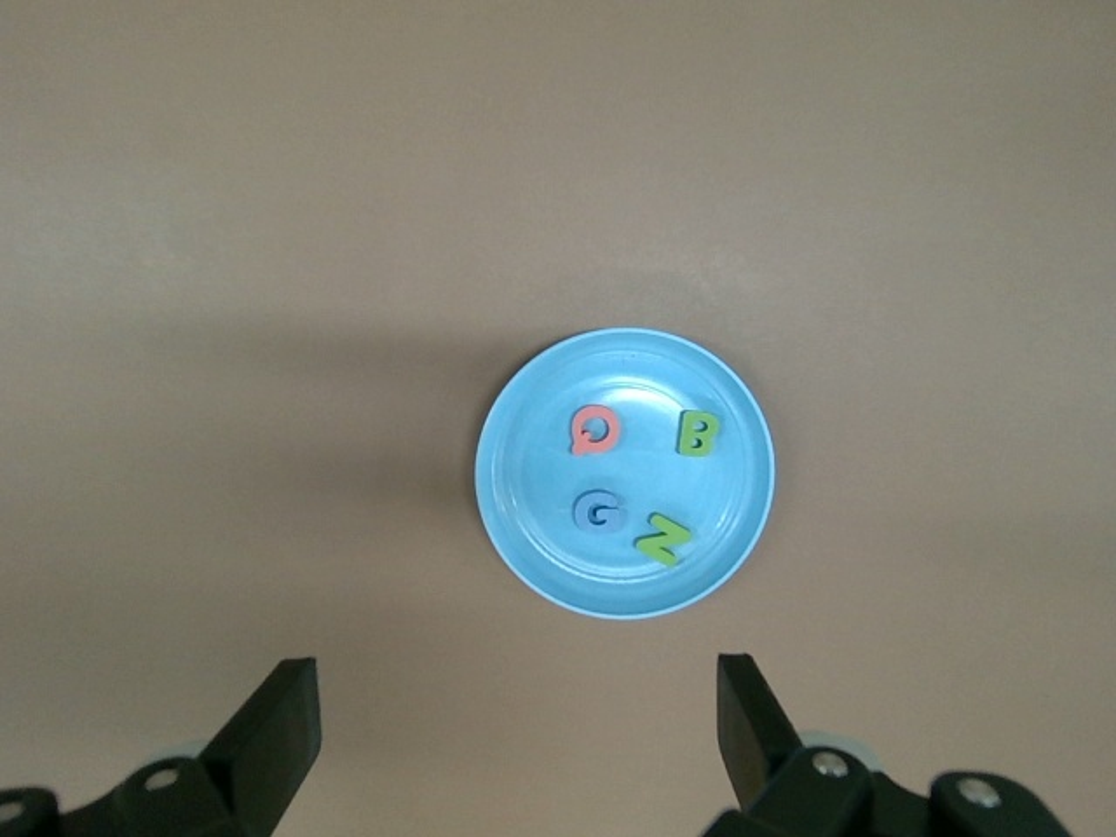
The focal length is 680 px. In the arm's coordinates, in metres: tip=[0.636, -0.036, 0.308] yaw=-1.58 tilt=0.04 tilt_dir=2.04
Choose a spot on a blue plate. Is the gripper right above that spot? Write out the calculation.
Blue plate: at (523, 469)
Spot straight below the gripper: (556, 450)
Offset right in the picture ~ -0.022 m
Offset up in the picture ~ -0.013 m
Picture right, in the arm's axes = (cos(yaw), sin(yaw)) = (cos(-1.58), sin(-1.58)) = (-0.009, -1.000)
Picture up, in the arm's axes = (-sin(yaw), cos(yaw)) = (1.000, -0.009)
Move = offset right * picture right + offset up * picture up = -0.022 * (-0.009, -1.000) + (-0.013) * (1.000, -0.009) = (-0.013, 0.022) m
Target = tip + move = (0.636, -0.036) + (-0.013, 0.022) = (0.623, -0.014) m
Distance to move = sqrt((-0.013)**2 + 0.022**2) = 0.026 m
Lined up (within 0.02 m)? 0.026 >= 0.02, so no
